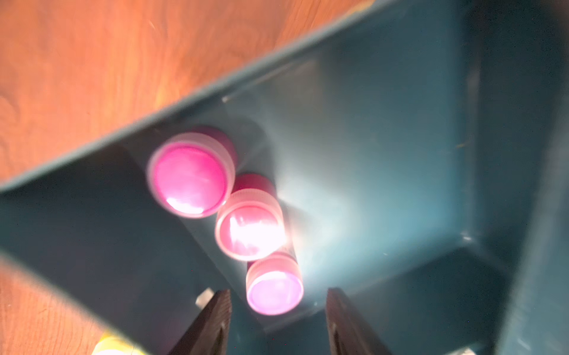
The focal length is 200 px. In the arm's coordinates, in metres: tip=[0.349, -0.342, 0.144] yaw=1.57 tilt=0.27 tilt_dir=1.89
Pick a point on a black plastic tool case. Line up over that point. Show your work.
Black plastic tool case: pixel (400, 122)
Going straight down, the gripper lands at: (272, 266)
Error right in the image: about 0.090 m
Error up in the image: about 0.068 m
Image right, in the arm's axes = (cos(yaw), sin(yaw)) = (cos(1.57), sin(1.57)) = (0.001, 1.000)
Image up, in the arm's axes = (-sin(yaw), cos(yaw)) = (-1.000, 0.001)
Move = error right * image right + error up * image up = 0.090 * (0.001, 1.000) + 0.068 * (-1.000, 0.001) = (-0.068, 0.090) m
Goal = tip + move = (0.349, -0.342) + (-0.068, 0.090) = (0.281, -0.252) m
Distance to move = sqrt((-0.068)^2 + 0.090^2) = 0.113 m
Lined up already (within 0.02 m)? 0.113 >= 0.02, so no
